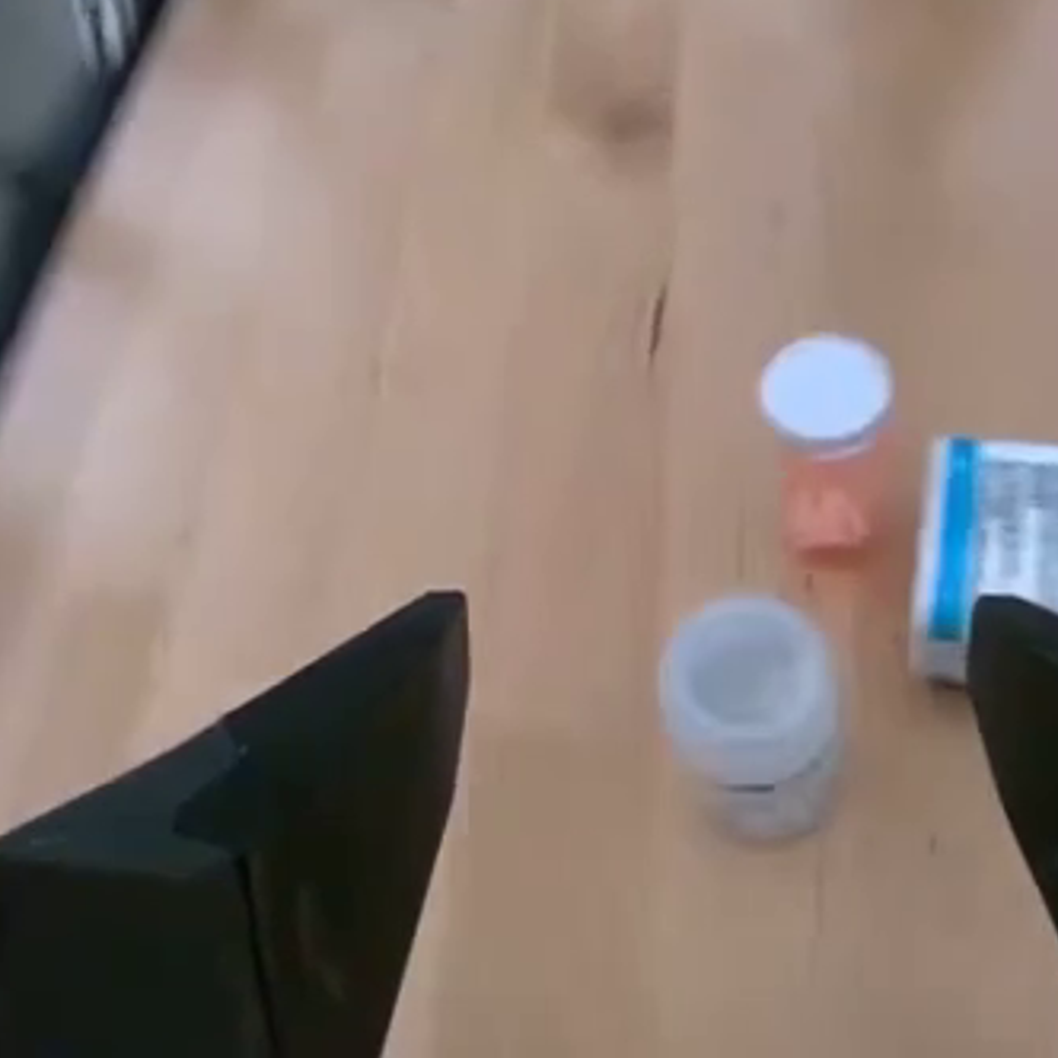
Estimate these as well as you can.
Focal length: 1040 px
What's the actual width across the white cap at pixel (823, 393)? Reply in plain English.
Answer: I'd say 2.6 centimetres.
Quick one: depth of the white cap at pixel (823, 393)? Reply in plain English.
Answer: 20.8 centimetres, roughly.
